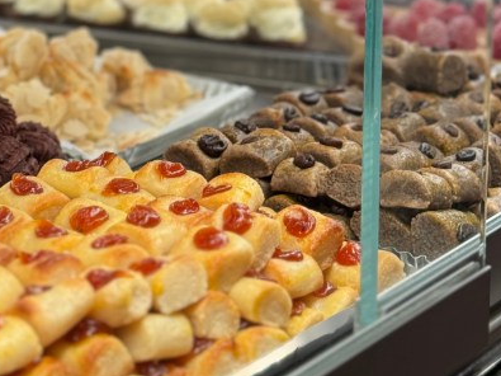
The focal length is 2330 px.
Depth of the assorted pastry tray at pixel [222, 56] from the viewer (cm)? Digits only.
182.1

